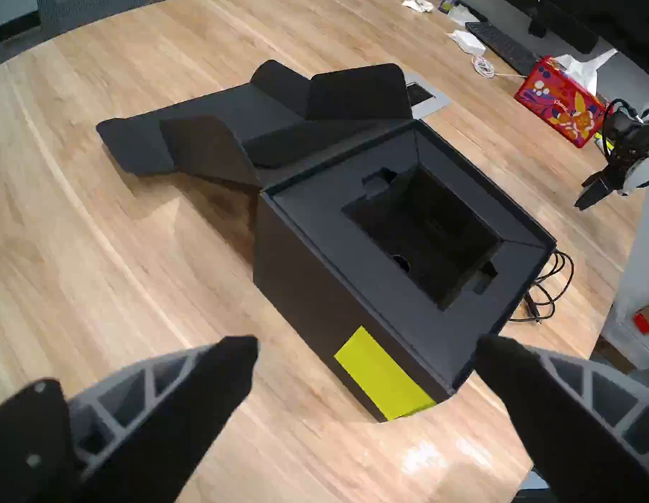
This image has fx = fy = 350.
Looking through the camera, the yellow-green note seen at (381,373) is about 0.271 metres away.
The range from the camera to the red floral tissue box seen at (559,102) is 0.770 metres.
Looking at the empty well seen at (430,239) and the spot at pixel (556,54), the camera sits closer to the empty well seen at (430,239).
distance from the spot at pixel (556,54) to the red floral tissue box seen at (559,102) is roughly 0.525 metres
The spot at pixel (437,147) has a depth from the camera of 0.377 metres.
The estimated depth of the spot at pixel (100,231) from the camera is 0.398 metres.
